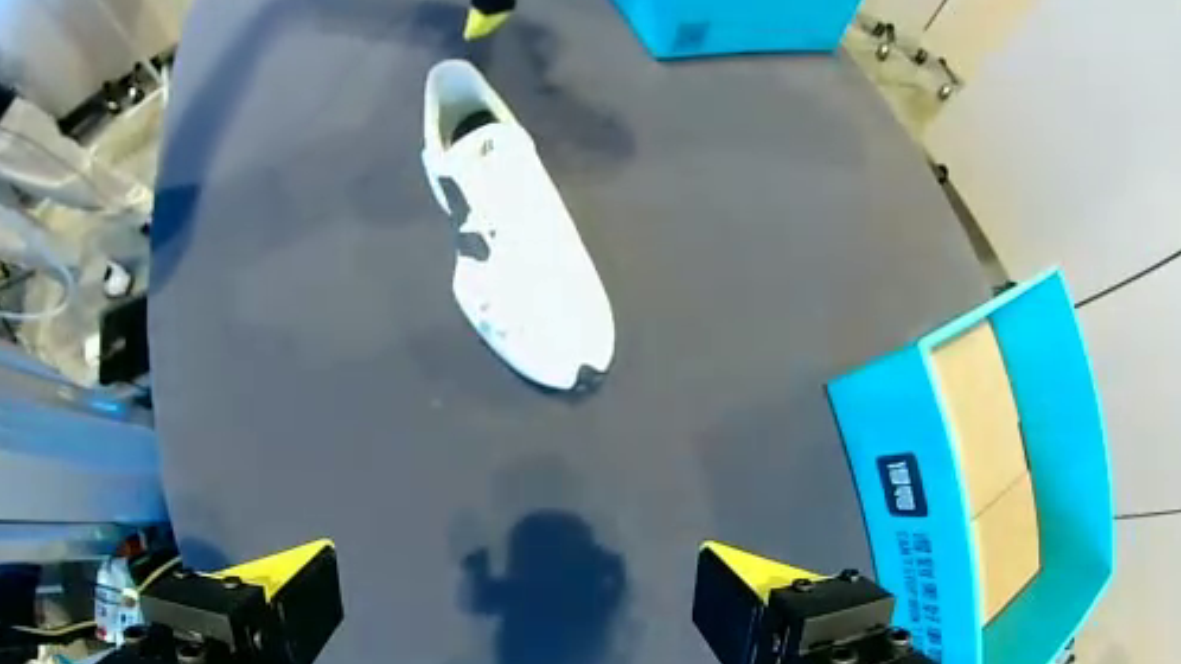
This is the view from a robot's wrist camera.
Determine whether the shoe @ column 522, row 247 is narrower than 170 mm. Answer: Yes.
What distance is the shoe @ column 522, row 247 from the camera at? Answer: 357 mm.
